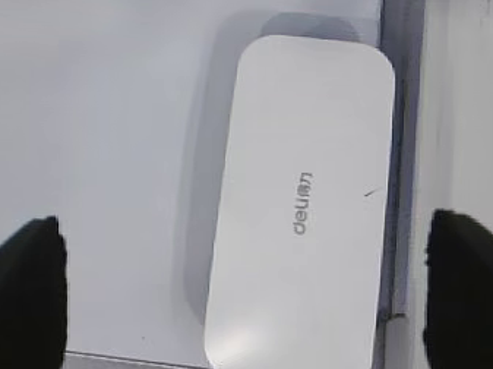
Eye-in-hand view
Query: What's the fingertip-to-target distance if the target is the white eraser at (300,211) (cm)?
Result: 14.2 cm.
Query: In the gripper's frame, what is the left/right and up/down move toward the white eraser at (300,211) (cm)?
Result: Right by 2.3 cm, down by 6.8 cm.
